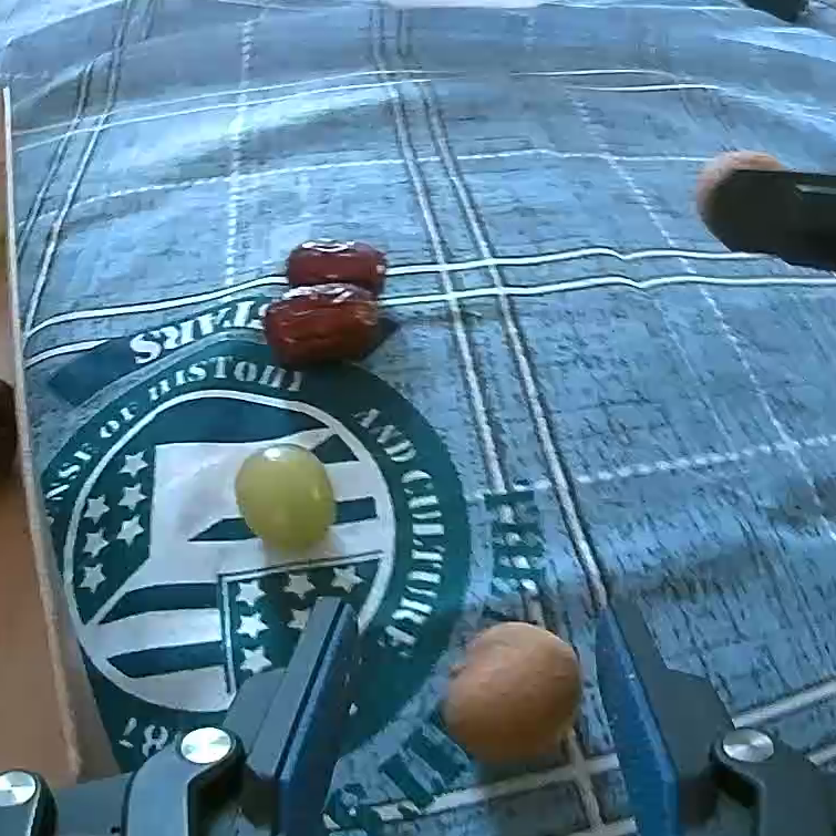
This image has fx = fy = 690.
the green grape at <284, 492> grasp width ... 23mm
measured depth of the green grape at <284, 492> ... 141mm
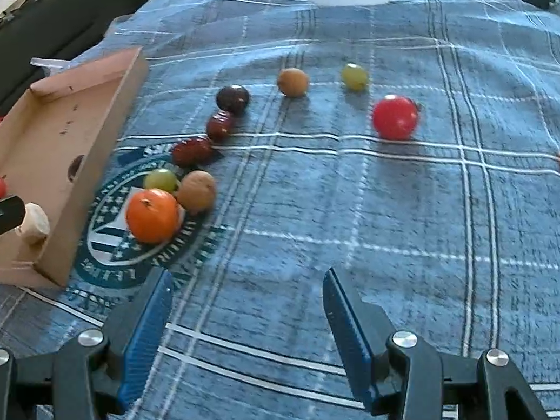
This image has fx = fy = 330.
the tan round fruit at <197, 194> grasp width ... 24mm
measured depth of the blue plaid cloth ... 157mm
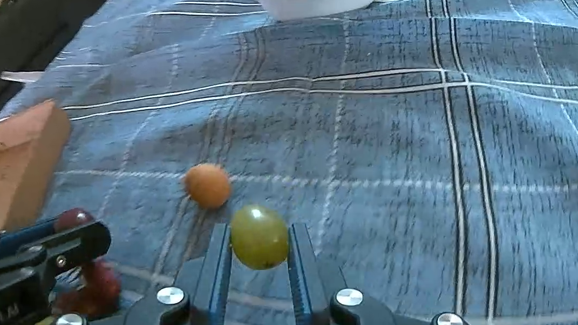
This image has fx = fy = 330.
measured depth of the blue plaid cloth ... 151mm
